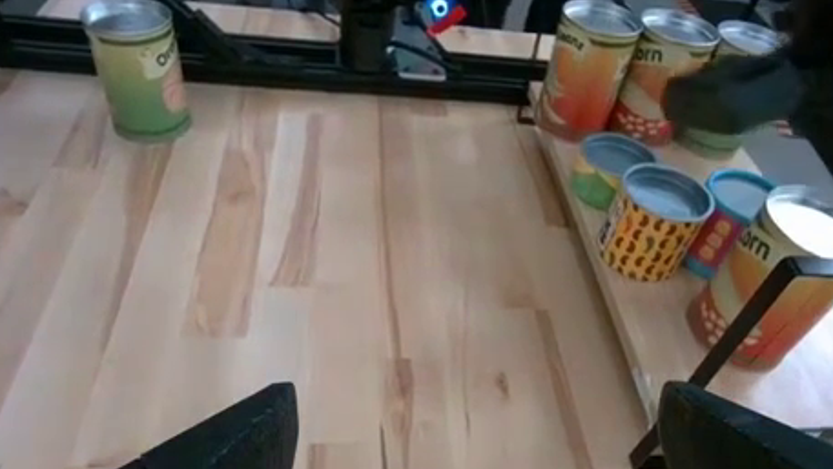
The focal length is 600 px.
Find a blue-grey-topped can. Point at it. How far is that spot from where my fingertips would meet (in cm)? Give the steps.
Where the fingertips would meet: pixel (493, 415), depth ≈ 10.9 cm
Blue-grey-topped can: pixel (739, 188), depth ≈ 42.9 cm
Forward = object depth − fingertip depth = 42.9 − 10.9 = 32.0 cm
Right of the fingertips ≈ 20.9 cm
Down from the fingertips ≈ -10.9 cm
Distance = √(forward² + right² + down²) = √(32.0² + 20.9² + (-10.9)²) = 39.7 cm
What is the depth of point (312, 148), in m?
0.556
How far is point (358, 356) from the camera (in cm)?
40.4
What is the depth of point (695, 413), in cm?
9.4
